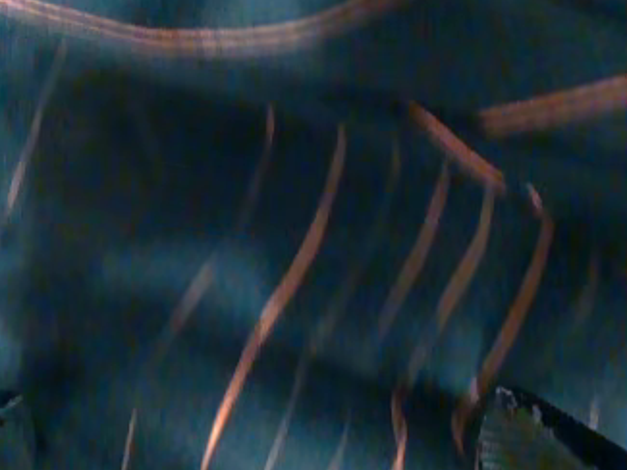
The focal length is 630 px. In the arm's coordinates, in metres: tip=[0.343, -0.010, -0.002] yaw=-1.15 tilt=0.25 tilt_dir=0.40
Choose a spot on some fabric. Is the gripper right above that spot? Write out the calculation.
Fabric: at (261, 151)
Spot straight below the gripper: (254, 403)
Error right in the image: about 0.001 m
Error up in the image: about 0.040 m
Image right, in the arm's axes = (cos(yaw), sin(yaw)) = (cos(-1.15), sin(-1.15)) = (0.408, -0.913)
Image up, in the arm's axes = (-sin(yaw), cos(yaw)) = (0.913, 0.408)
Move = error right * image right + error up * image up = 0.001 * (0.408, -0.913) + 0.040 * (0.913, 0.408) = (0.037, 0.015) m
Goal = tip + move = (0.343, -0.010) + (0.037, 0.015) = (0.380, 0.005) m
Length of the move = sqrt(0.037^2 + 0.015^2) = 0.040 m
Lined up (within 0.02 m)? 0.040 >= 0.02, so no
